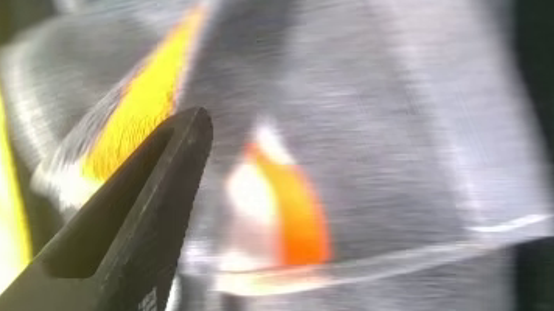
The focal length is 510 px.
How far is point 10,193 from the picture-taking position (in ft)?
0.881

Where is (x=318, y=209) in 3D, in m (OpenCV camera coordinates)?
(0.016, 0.021, 0.194)

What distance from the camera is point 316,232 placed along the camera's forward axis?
0.196 m

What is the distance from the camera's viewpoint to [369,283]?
0.195 m

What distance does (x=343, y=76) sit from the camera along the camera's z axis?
18.5cm

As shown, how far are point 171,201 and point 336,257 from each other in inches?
4.36

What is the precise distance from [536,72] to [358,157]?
0.226 ft

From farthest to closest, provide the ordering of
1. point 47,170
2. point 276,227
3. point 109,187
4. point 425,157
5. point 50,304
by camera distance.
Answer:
point 47,170, point 276,227, point 425,157, point 109,187, point 50,304

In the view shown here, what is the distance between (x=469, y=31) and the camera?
0.166 metres

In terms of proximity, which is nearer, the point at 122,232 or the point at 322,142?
the point at 122,232

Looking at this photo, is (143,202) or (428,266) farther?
(428,266)

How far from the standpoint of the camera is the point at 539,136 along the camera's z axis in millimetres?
164

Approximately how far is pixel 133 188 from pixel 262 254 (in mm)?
118

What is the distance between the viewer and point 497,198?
17.0cm

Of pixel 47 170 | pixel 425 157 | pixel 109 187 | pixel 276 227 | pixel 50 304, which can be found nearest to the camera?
pixel 50 304

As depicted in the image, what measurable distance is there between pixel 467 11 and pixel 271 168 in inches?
3.62

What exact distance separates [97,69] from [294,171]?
0.321 ft

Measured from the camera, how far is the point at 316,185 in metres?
0.192

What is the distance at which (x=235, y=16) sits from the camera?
0.194 meters

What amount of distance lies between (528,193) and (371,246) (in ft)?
0.199

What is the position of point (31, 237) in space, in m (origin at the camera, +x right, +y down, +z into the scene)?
(-0.120, 0.041, 0.270)

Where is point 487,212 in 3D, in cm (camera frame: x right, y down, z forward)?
(7.5, 2.0, 17.2)

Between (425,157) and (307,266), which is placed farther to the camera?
(307,266)
